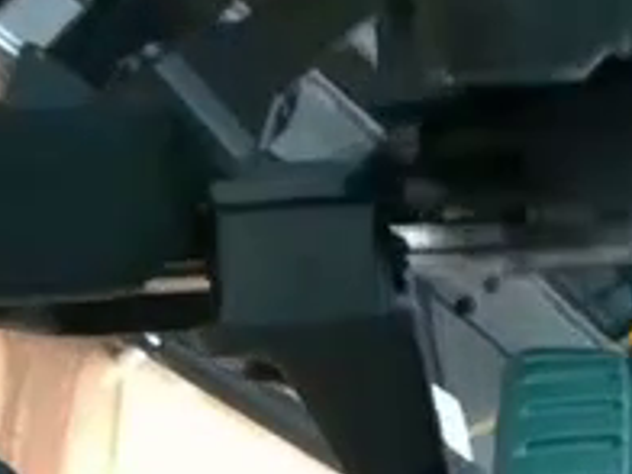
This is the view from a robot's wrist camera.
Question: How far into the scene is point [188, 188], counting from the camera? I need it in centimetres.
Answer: That's 15.5 cm.

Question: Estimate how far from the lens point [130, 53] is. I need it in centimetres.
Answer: Point [130, 53] sits about 91.0 cm away.

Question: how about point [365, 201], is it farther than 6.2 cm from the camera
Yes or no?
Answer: yes

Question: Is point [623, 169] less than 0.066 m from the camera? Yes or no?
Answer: no

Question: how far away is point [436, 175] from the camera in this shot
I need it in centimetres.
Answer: 15.4 cm, roughly.

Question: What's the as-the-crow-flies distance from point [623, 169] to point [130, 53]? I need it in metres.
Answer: Roughly 0.792 m.

